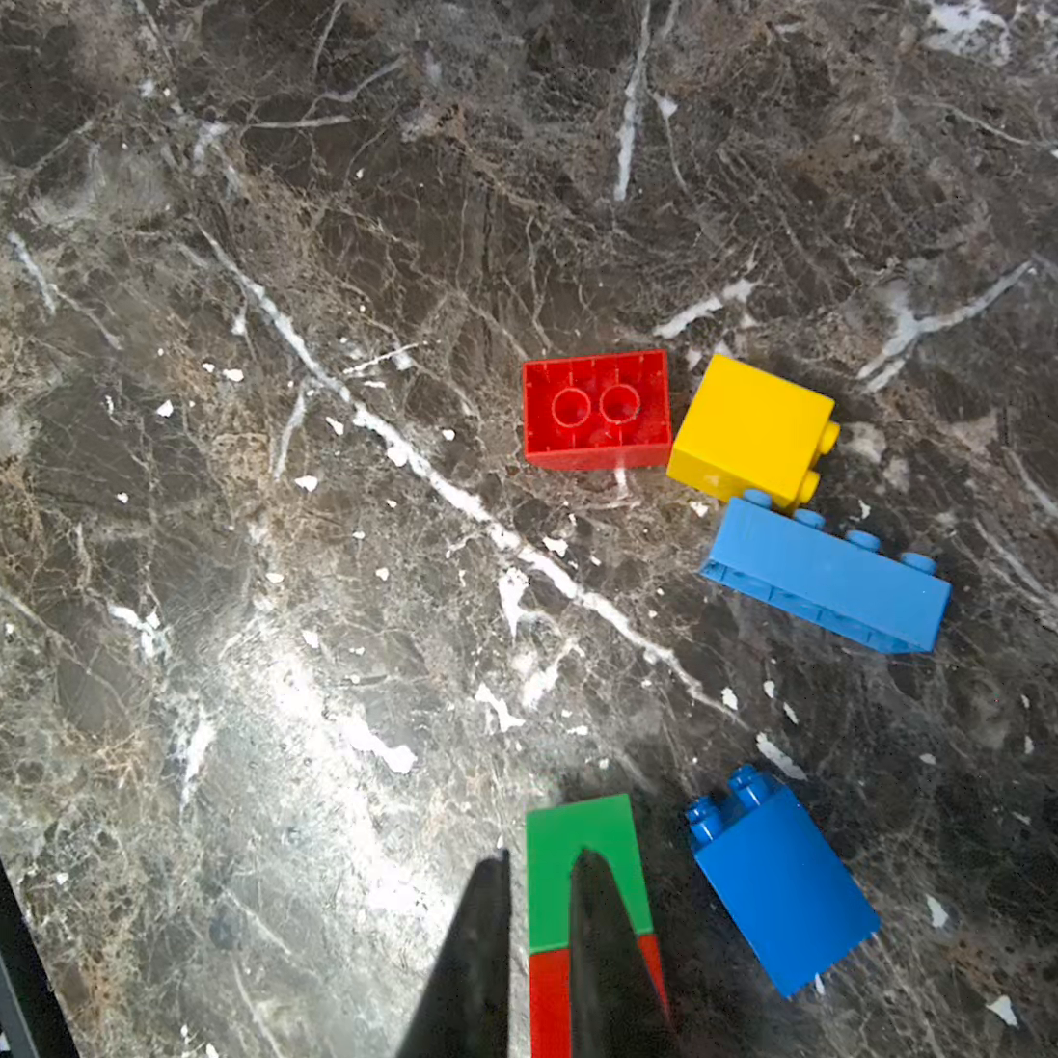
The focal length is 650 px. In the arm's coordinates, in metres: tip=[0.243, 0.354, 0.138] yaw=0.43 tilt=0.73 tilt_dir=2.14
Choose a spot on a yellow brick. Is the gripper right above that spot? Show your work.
Yellow brick: at (753, 439)
Going straight down, the gripper lands at: (576, 784)
Offset right in the image ~ 0.056 m
Offset up in the image ~ 0.096 m
Image right, in the arm's axes = (cos(yaw), sin(yaw)) = (cos(0.43), sin(0.43)) = (0.909, 0.417)
Image up, in the arm's axes = (-sin(yaw), cos(yaw)) = (-0.417, 0.909)
Move = offset right * image right + offset up * image up = 0.056 * (0.909, 0.417) + 0.096 * (-0.417, 0.909) = (0.011, 0.111) m
Target = tip + move = (0.243, 0.354) + (0.011, 0.111) = (0.254, 0.465) m
Length of the move = sqrt(0.011**2 + 0.111**2) = 0.112 m
Lined up (within 0.02 m)? 0.112 >= 0.02, so no
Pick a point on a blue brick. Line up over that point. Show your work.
Blue brick: at (869, 595)
Going straight down, the gripper lands at: (576, 784)
Offset right in the image ~ 0.086 m
Offset up in the image ~ 0.052 m
Image right, in the arm's axes = (cos(yaw), sin(yaw)) = (cos(0.43), sin(0.43)) = (0.909, 0.417)
Image up, in the arm's axes = (-sin(yaw), cos(yaw)) = (-0.417, 0.909)
Move = offset right * image right + offset up * image up = 0.086 * (0.909, 0.417) + 0.052 * (-0.417, 0.909) = (0.056, 0.083) m
Target = tip + move = (0.243, 0.354) + (0.056, 0.083) = (0.299, 0.437) m
Length of the move = sqrt(0.056**2 + 0.083**2) = 0.100 m
Lined up to begin with (within 0.02 m)? 0.100 >= 0.02, so no
